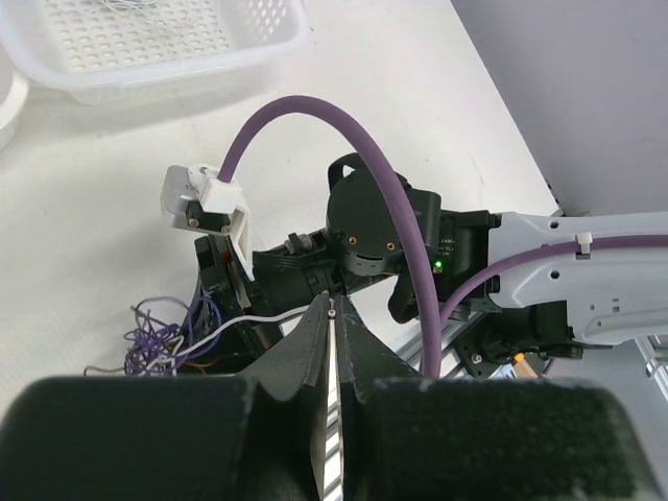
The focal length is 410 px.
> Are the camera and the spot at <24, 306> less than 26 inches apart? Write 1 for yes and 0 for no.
1
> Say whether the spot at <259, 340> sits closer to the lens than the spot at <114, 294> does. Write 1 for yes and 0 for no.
1
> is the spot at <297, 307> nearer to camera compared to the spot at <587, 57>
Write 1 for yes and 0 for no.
1
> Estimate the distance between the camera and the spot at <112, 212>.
15.9 inches from the camera.
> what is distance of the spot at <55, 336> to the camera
I'd estimate 14.3 inches.
